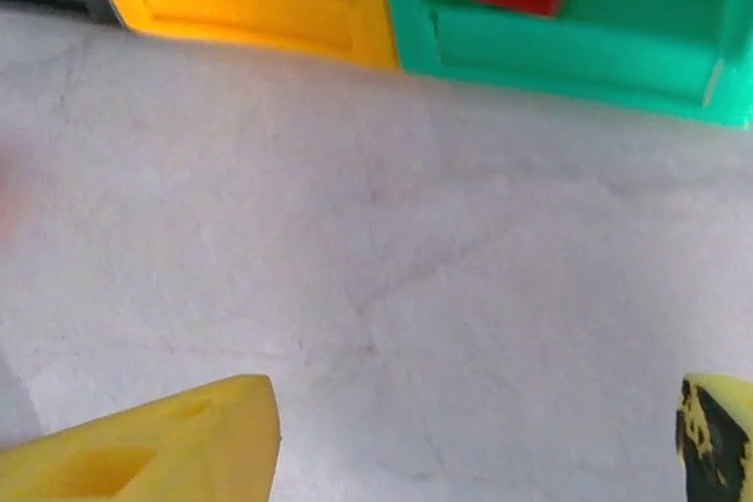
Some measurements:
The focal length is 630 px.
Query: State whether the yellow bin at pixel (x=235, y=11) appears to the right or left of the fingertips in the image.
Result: Left
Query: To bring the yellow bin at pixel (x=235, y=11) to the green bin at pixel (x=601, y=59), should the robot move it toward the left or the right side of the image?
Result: Right
